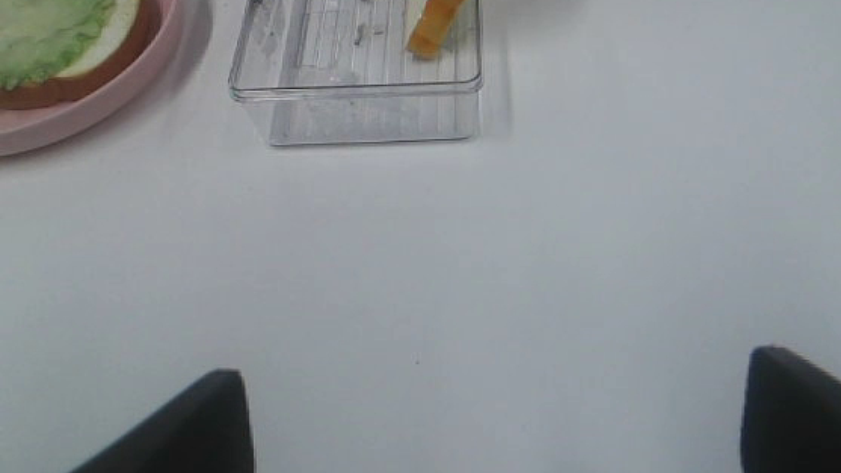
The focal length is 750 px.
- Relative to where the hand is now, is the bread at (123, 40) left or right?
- left
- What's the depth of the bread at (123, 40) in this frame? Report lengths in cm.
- 45.1 centimetres
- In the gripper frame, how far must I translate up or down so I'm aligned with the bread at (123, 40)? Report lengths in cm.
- up by 0.9 centimetres
